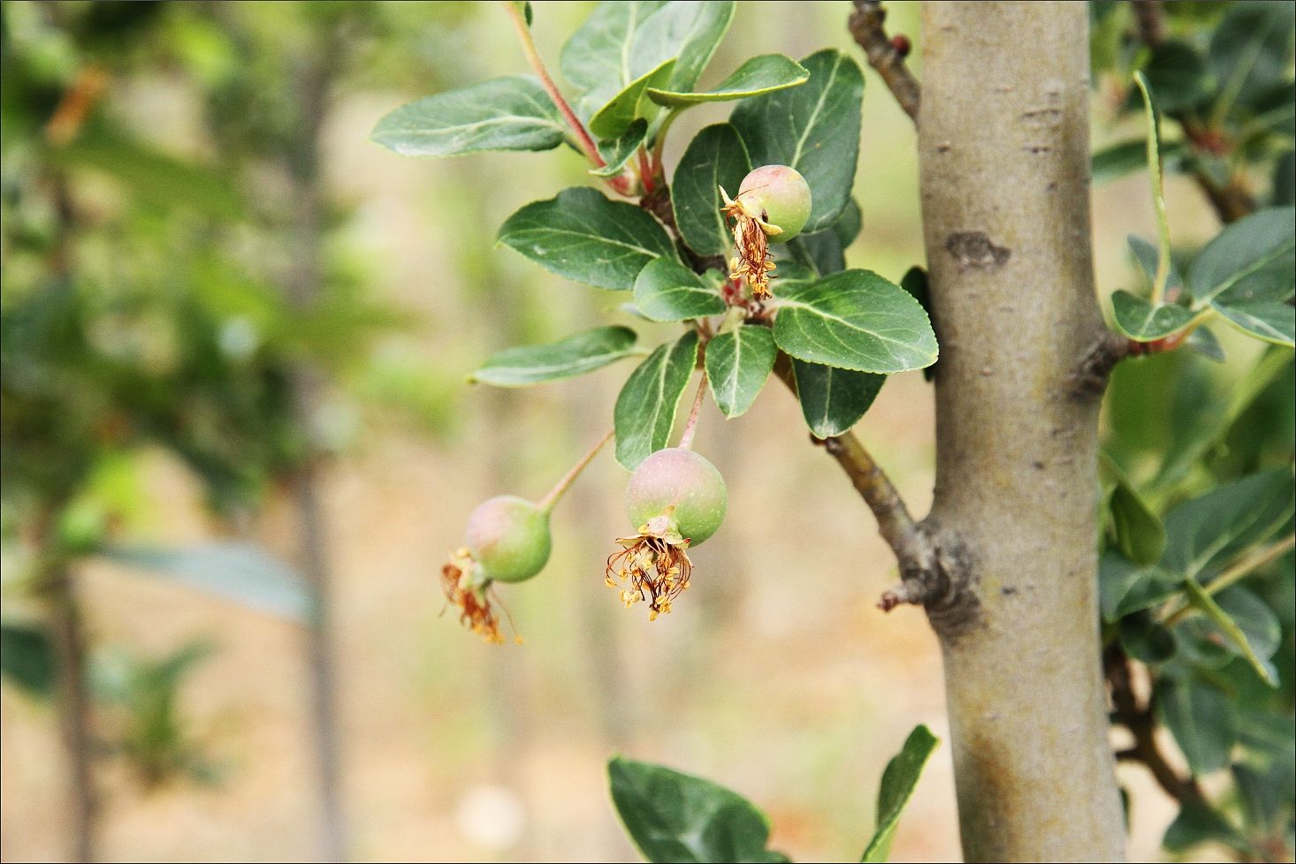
The range from the camera to the tree branch @ x=1143, y=731 is 15.3 inches.
Of the surface at x=1248, y=540 and the surface at x=1037, y=380, nearest the camera position is the surface at x=1037, y=380.
Of the small green fruit @ x=678, y=494 and the surface at x=1136, y=392, the shallower in depth is the small green fruit @ x=678, y=494.
The distance from the camera to the surface at x=837, y=178 comes out to 12.2 inches.
The actual distance between the surface at x=1248, y=540 and the small green fruit @ x=678, y=494 is close to 6.1 inches.
